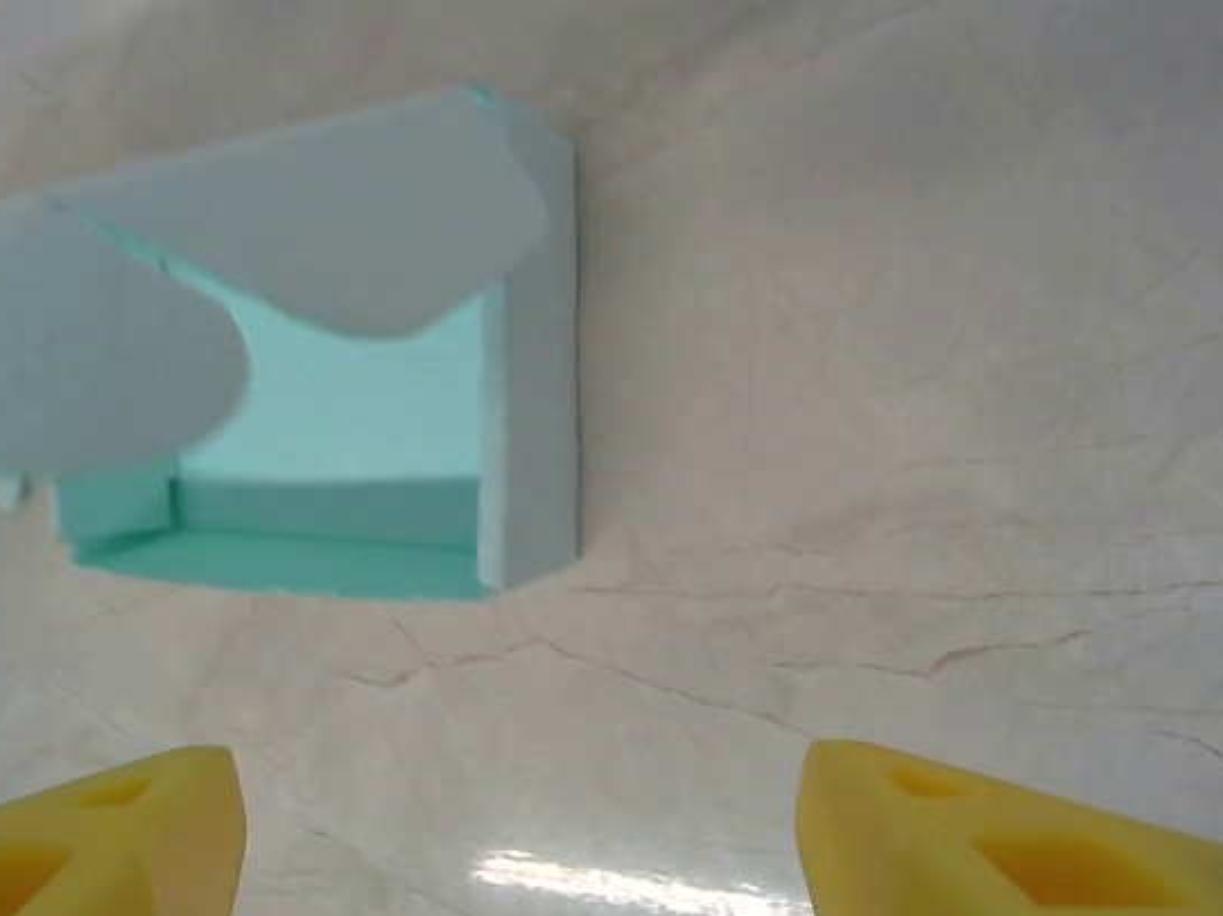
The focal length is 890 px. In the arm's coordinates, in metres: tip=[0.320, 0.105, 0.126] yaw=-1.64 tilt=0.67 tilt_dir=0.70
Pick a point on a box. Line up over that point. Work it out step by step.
Box: at (344, 396)
Spot straight below the gripper: (773, 614)
Offset right in the picture ≈ -0.118 m
Offset up in the picture ≈ 0.053 m
Picture right, in the arm's axes = (cos(yaw), sin(yaw)) = (cos(-1.64), sin(-1.64)) = (-0.069, -0.998)
Picture up, in the arm's axes = (-sin(yaw), cos(yaw)) = (0.998, -0.069)
Move = offset right · picture right + offset up · picture up = -0.118 · (-0.069, -0.998) + 0.053 · (0.998, -0.069) = (0.061, 0.114) m
Goal = tip + move = (0.320, 0.105) + (0.061, 0.114) = (0.381, 0.219) m
Length of the move = √(0.061² + 0.114²) = 0.129 m
Lined up already (within 0.02 m)? 0.129 ≥ 0.02, so no
